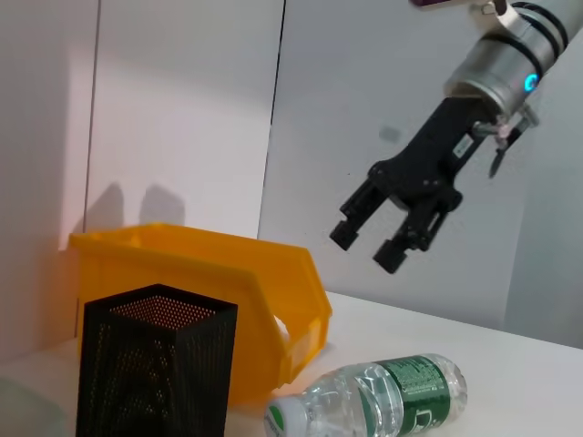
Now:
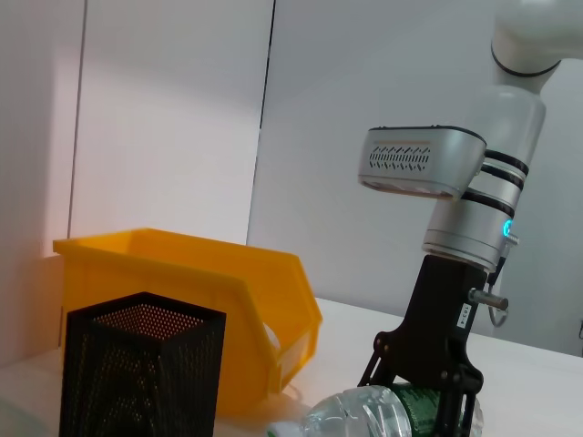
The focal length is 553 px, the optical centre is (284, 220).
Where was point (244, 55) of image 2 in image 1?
[255, 50]
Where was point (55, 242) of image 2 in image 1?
[71, 236]
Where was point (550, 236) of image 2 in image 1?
[563, 230]
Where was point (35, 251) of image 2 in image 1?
[52, 245]
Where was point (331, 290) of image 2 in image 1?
[341, 284]
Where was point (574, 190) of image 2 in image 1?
out of view
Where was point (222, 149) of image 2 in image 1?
[234, 145]
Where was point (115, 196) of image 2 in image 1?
[129, 191]
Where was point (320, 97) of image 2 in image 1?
[330, 92]
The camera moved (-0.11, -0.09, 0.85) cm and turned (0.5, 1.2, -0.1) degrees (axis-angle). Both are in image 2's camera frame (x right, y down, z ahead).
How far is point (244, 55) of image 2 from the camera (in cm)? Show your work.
Match in image 1: (255, 50)
Lens distortion: small
Without the rotation = (255, 50) rotated by (-0.5, -1.2, 0.1) degrees = (244, 55)
Shift in x = 244 − 244 = 0 px, too small to triangulate
Depth by eye ≈ 83.6 cm
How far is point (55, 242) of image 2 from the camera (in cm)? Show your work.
Match in image 1: (71, 236)
Lens distortion: small
Without the rotation = (71, 236) rotated by (-0.5, -1.2, 0.1) degrees = (57, 241)
Shift in x = 57 − 55 = 2 px, too small to triangulate
Depth by eye ≈ 49.2 cm
